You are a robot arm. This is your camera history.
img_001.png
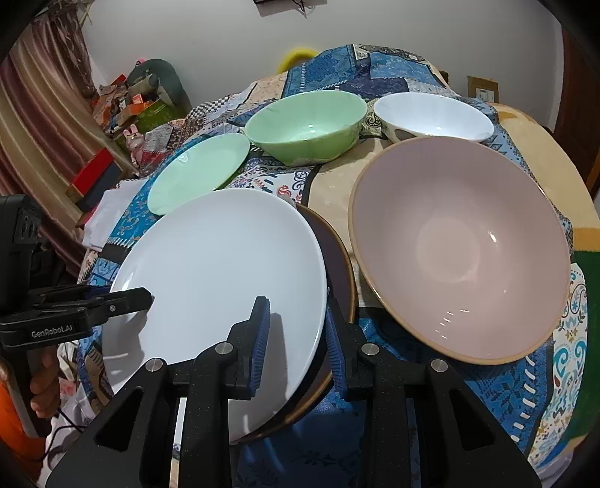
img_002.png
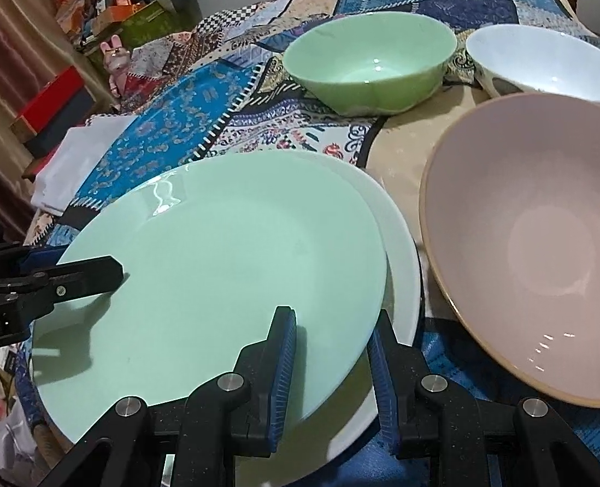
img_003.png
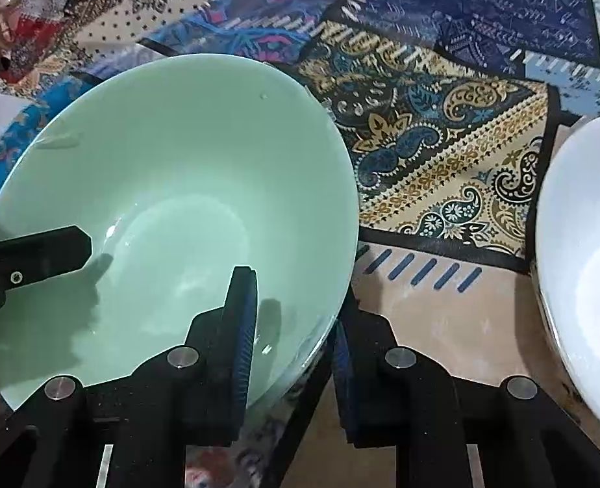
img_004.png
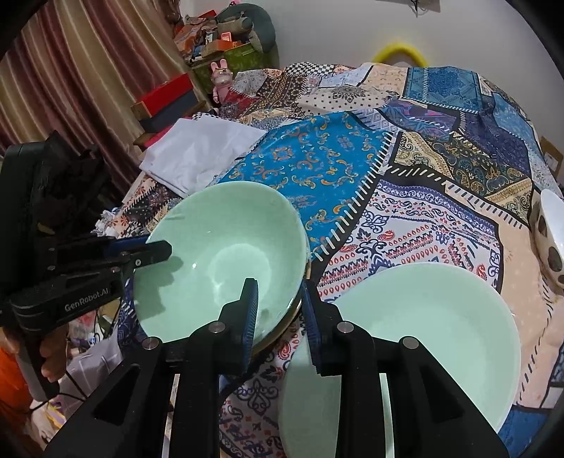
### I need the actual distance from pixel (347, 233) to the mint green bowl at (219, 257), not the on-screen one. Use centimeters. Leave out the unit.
12.3

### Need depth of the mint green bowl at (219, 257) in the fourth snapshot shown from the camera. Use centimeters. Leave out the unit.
19.1

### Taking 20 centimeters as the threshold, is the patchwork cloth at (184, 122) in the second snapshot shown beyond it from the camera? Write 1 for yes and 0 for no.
1

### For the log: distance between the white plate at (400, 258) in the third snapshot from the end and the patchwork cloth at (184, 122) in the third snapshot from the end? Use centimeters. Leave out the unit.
32.3

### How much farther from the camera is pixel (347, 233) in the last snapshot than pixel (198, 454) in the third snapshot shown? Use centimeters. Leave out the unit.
6.4

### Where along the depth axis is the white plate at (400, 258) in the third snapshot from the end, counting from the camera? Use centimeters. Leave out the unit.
13.9

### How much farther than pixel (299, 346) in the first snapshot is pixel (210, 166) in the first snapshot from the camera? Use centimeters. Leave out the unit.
22.4

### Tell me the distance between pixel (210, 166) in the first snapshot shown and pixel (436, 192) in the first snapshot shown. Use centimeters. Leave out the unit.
31.1

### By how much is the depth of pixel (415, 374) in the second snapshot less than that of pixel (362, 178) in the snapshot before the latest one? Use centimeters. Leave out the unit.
10.4

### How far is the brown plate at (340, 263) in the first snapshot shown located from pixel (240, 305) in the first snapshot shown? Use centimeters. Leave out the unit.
6.9

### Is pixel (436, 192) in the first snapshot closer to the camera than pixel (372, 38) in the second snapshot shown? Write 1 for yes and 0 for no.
1

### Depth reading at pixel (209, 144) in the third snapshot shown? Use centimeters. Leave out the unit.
16.1

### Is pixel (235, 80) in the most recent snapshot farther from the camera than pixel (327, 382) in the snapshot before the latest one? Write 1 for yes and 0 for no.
1

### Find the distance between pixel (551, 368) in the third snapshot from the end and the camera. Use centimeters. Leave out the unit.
9.8

